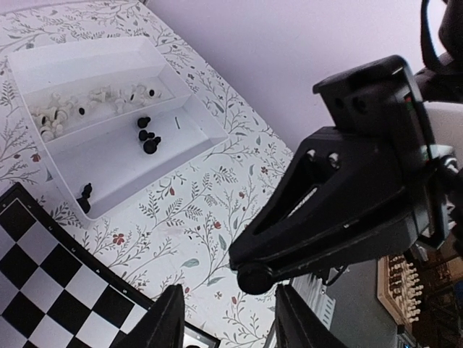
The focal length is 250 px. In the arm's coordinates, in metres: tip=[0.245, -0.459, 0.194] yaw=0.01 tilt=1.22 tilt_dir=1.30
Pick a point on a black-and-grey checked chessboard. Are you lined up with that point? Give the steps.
Black-and-grey checked chessboard: pixel (61, 300)
Going straight down, the gripper lands at: (125, 311)
Gap right in the picture ≈ -0.063 m
Gap up in the picture ≈ -0.004 m
Picture right, in the arm's axes = (cos(yaw), sin(yaw)) = (cos(0.01), sin(0.01)) = (1.000, 0.010)
Picture up, in the arm's axes = (-sin(yaw), cos(yaw)) = (-0.010, 1.000)
Move = gap right × picture right + gap up × picture up = -0.063 × (1.000, 0.010) + (-0.004) × (-0.010, 1.000) = (-0.063, -0.005) m
Target = tip + move = (0.245, -0.459) + (-0.063, -0.005) = (0.182, -0.464) m
Length of the move = √((-0.063)² + (-0.005)²) = 0.063 m
Lined up (within 0.02 m)? 0.063 ≥ 0.02, so no
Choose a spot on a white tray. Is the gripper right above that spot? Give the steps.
White tray: pixel (98, 151)
Going straight down, the gripper lands at: (125, 311)
Gap right in the picture ≈ -0.073 m
Gap up in the picture ≈ 0.178 m
Picture right, in the arm's axes = (cos(yaw), sin(yaw)) = (cos(0.01), sin(0.01)) = (1.000, 0.010)
Picture up, in the arm's axes = (-sin(yaw), cos(yaw)) = (-0.010, 1.000)
Move = gap right × picture right + gap up × picture up = -0.073 × (1.000, 0.010) + 0.178 × (-0.010, 1.000) = (-0.075, 0.177) m
Target = tip + move = (0.245, -0.459) + (-0.075, 0.177) = (0.170, -0.282) m
Length of the move = √((-0.075)² + 0.177²) = 0.192 m
Lined up (within 0.02 m)? 0.192 ≥ 0.02, so no
